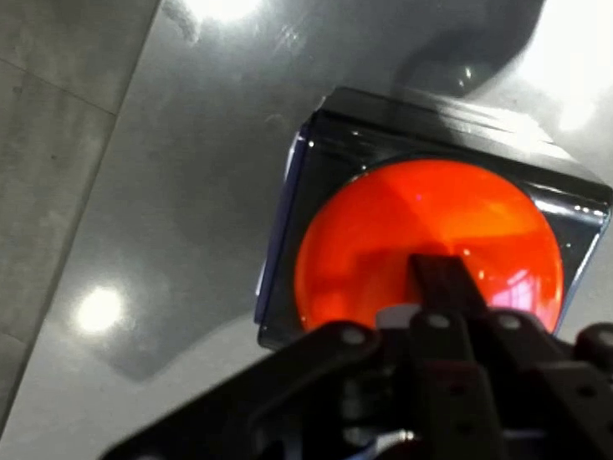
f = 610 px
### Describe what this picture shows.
A black gripper is reaching over a glossy red-orange dome button on a black base, which sits on a shiny grey surface.

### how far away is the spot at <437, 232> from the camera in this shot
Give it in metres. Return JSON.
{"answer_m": 0.172}

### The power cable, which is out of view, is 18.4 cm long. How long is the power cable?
18.4 cm

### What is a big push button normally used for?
It is pressed to trigger or switch something.

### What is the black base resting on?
A shiny grey surface

